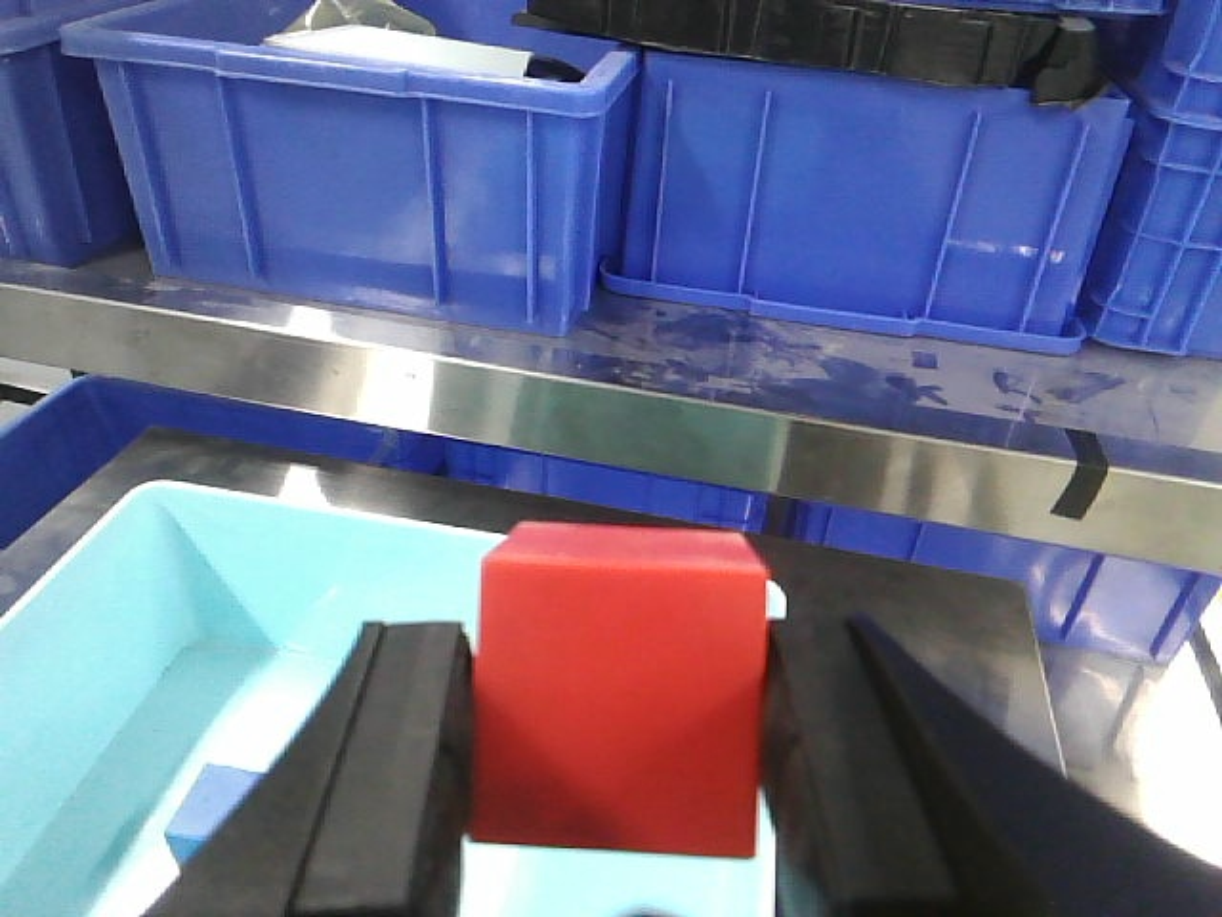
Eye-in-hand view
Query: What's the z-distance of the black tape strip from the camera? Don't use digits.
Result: Twenty-one inches
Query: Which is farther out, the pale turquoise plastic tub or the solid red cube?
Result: The pale turquoise plastic tub
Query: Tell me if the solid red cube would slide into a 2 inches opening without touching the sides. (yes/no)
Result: Yes
